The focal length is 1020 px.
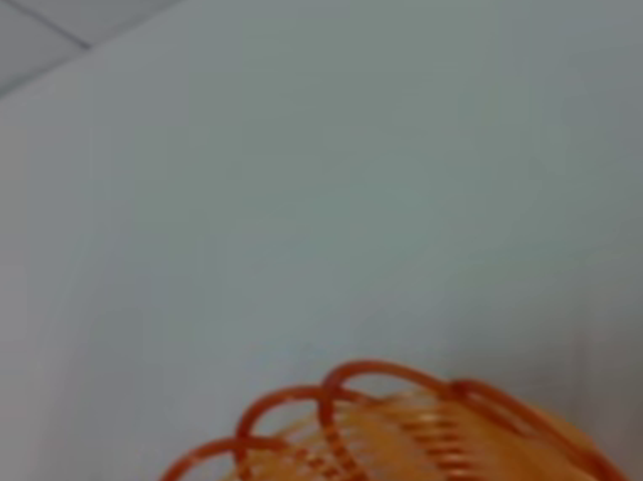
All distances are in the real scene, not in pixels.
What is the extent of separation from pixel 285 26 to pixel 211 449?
170mm

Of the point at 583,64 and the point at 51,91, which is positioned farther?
the point at 51,91

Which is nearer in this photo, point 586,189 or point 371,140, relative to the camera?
point 586,189

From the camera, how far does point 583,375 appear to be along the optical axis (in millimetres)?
251

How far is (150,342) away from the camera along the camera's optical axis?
393 mm

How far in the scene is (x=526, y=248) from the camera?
0.278 metres

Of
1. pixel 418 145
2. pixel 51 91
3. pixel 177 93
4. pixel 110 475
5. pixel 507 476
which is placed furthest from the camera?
pixel 51 91

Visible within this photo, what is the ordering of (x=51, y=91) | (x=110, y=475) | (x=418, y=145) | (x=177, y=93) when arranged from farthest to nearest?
(x=51, y=91) > (x=177, y=93) > (x=110, y=475) > (x=418, y=145)

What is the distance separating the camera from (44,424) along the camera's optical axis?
1.399 feet

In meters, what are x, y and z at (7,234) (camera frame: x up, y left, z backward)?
(0.003, 0.157, -0.522)

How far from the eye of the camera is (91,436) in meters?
0.398

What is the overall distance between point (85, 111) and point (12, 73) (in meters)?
0.086

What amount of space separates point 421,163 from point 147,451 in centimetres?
14.4

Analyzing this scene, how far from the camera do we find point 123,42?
509 mm

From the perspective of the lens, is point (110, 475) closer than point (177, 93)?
Yes

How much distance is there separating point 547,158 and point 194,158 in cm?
17.9

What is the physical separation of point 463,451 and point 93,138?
1.019 ft

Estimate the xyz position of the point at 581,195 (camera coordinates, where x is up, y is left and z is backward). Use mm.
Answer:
(12, -70, -271)

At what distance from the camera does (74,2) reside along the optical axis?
19.53 inches

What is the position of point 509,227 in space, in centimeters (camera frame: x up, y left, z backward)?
(0.4, -5.3, -28.5)

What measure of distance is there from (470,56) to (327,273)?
3.31 inches

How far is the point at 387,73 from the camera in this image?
350 millimetres

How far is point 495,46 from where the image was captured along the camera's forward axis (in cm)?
31.5
